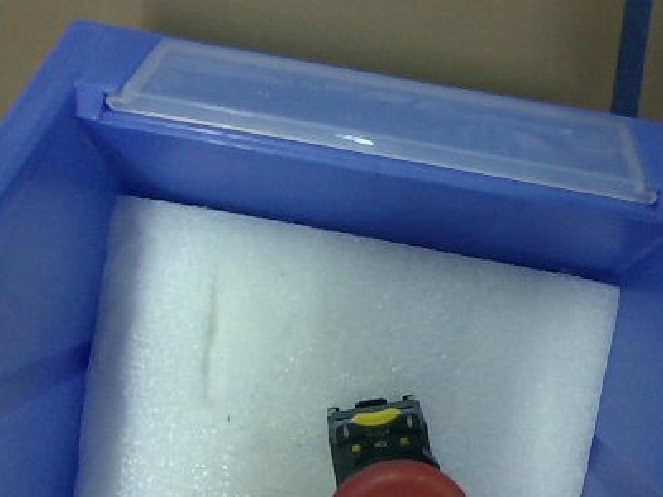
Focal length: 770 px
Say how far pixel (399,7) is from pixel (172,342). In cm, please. ~14.5 centimetres
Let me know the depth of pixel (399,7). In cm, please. Pixel (399,7) sits about 28.4 centimetres away.
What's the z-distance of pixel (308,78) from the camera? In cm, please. Around 23.4 centimetres.
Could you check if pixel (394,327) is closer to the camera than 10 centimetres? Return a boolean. false
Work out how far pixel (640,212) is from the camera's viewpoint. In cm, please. 21.6 centimetres or so.
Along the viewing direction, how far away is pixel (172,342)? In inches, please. I'd say 10.2 inches.
